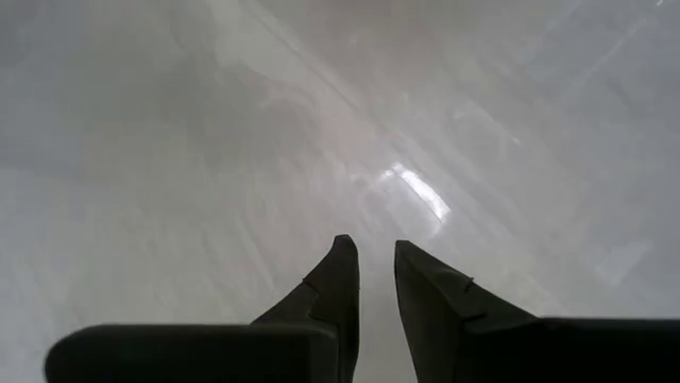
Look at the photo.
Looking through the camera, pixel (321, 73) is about 8.0in away.
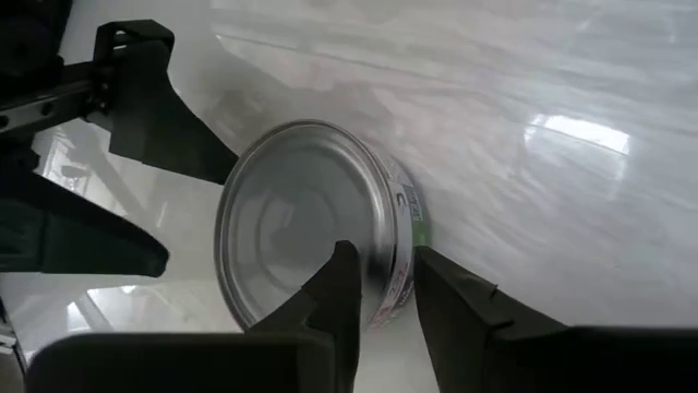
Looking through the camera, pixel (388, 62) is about 6.0in away.
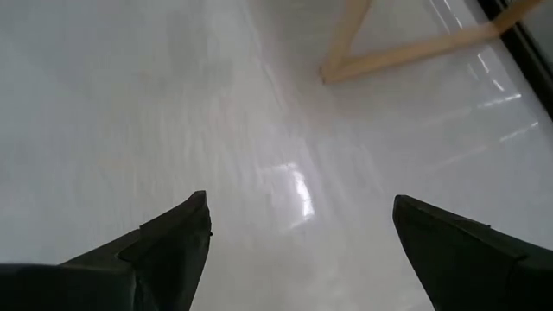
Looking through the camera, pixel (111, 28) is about 12.0in away.
